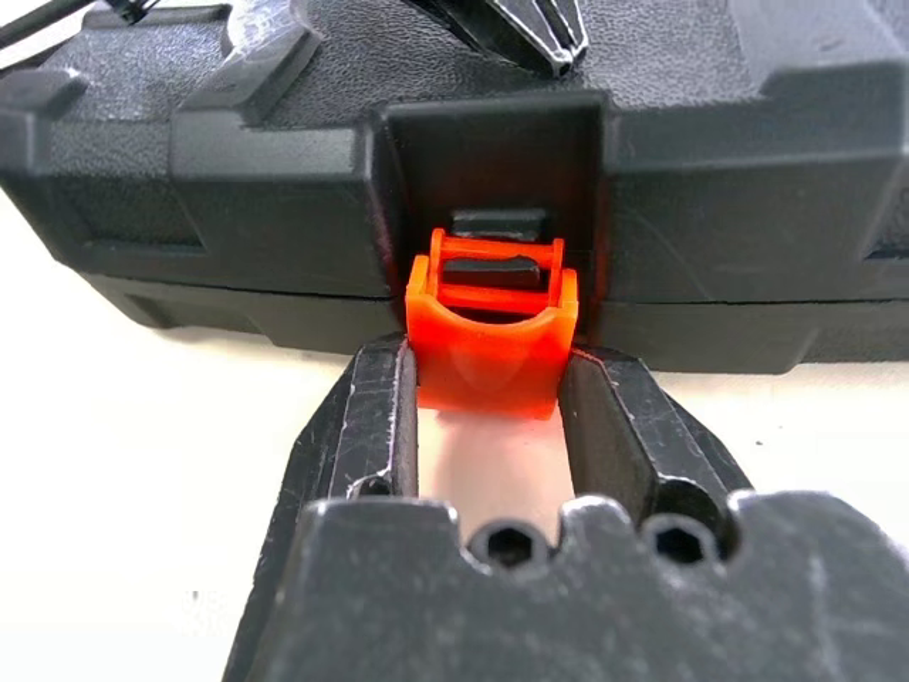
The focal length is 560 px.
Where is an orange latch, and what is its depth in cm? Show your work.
Pixel: (490, 334)
Edges: (405, 316), (574, 331)
Size in pixels = sqrt((574 - 405)^2 + (331 - 316)^2) = 170 px
True size: about 2.9 cm
Depth = focal length * true size / size in pixels = 560 * 2.9 / 170 = 9.6 cm
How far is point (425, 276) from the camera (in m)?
0.097
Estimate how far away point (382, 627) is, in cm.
4.4
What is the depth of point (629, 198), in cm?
8.2
